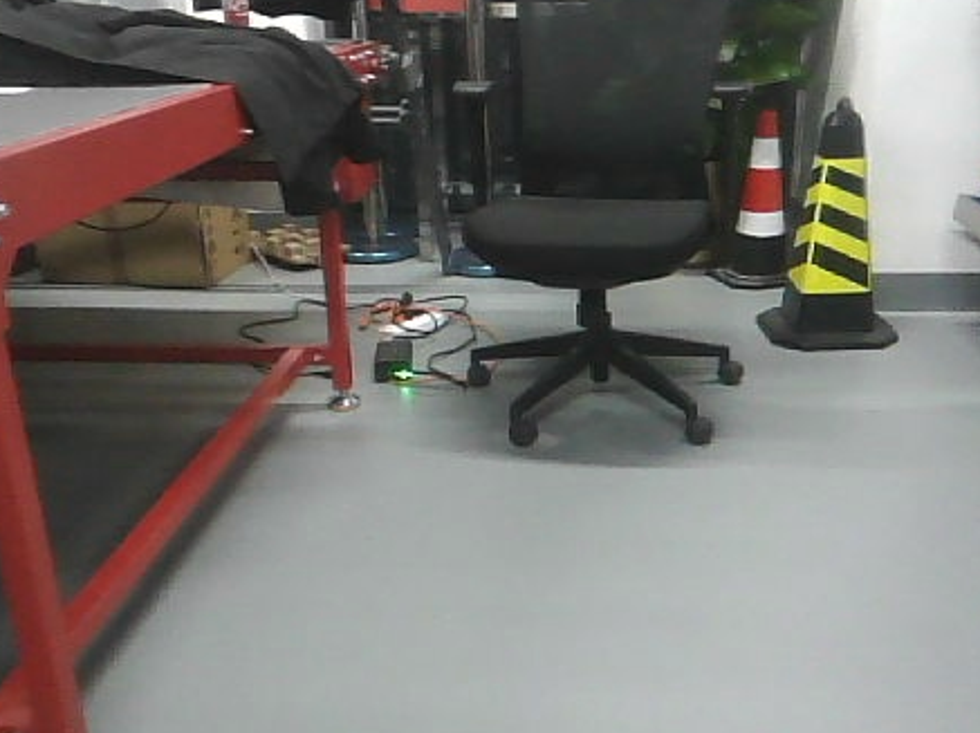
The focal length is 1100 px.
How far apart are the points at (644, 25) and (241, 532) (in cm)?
148.6
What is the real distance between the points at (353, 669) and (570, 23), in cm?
168.4
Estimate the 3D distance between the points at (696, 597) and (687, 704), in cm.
31.3
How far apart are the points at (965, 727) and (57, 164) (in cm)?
133.1
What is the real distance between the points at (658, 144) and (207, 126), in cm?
116.5
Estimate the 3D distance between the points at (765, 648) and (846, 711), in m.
0.179
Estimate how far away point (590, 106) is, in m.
2.550
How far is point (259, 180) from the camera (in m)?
2.427
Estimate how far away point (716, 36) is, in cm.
246.5
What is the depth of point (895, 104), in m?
2.943
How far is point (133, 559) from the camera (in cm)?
168.4
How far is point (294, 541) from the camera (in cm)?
200.7
